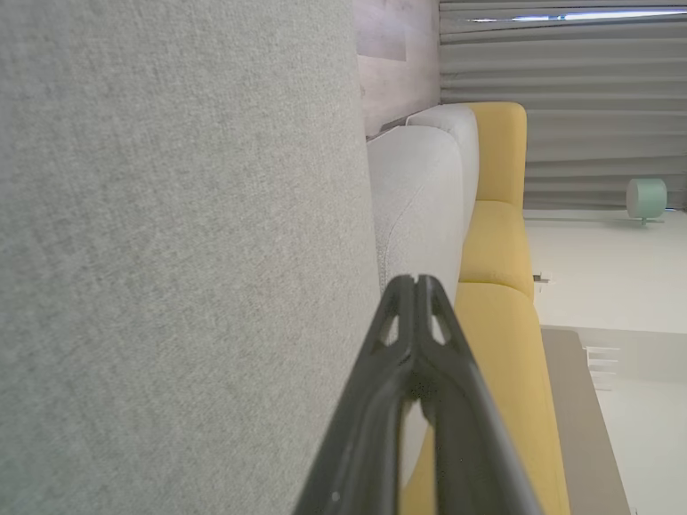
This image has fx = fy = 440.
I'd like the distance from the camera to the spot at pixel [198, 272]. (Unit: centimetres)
~16.5 cm
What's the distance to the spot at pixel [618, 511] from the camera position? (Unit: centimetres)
~105.9 cm
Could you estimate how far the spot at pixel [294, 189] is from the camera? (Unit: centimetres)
~23.0 cm
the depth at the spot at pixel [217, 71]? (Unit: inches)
~6.7 in
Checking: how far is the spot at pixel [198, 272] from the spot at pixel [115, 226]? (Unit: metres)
~0.038 m
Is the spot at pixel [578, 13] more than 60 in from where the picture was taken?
yes
